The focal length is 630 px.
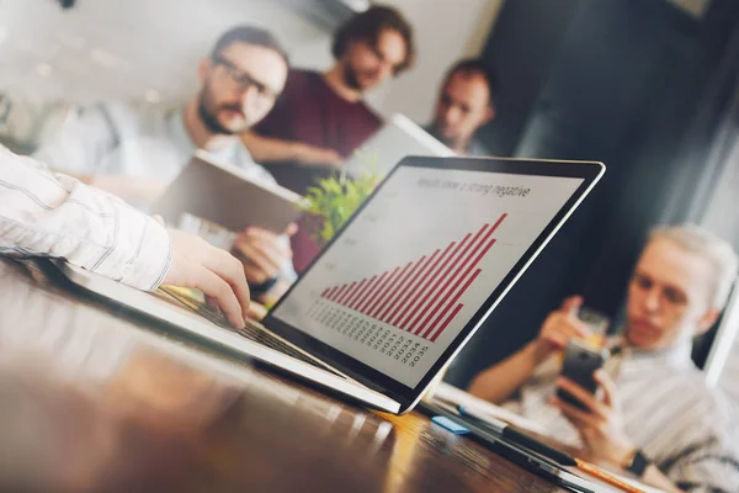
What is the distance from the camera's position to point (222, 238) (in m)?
1.25

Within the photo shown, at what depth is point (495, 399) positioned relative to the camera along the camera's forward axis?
2.09m

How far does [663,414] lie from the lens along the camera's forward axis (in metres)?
1.90

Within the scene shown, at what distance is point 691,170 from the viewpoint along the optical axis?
2.40 meters

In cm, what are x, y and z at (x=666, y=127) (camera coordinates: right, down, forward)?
(117, -47, 248)

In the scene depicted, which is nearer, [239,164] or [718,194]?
[239,164]

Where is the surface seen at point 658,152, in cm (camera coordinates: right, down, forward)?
(113, -37, 247)

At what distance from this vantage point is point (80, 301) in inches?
20.2

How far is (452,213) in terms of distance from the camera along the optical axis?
2.30 ft

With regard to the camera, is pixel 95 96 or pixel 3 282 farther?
pixel 95 96

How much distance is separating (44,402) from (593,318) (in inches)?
86.9

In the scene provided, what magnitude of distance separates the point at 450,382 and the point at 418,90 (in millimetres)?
1035

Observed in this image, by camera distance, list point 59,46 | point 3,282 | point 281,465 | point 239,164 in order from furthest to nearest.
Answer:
point 239,164 > point 59,46 > point 3,282 > point 281,465

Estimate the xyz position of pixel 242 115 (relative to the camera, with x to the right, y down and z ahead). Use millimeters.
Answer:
(-361, -371, 1784)

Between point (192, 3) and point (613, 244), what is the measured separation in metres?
1.75

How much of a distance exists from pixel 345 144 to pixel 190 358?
5.22 ft

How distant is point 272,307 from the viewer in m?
0.80

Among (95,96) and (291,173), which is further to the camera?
(291,173)

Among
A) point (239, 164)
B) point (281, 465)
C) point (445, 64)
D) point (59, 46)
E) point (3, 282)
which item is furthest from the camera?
point (445, 64)

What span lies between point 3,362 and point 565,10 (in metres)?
2.35

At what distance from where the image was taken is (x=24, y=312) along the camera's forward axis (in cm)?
38

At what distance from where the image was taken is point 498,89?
7.42 ft

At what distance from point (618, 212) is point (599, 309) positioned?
39 cm
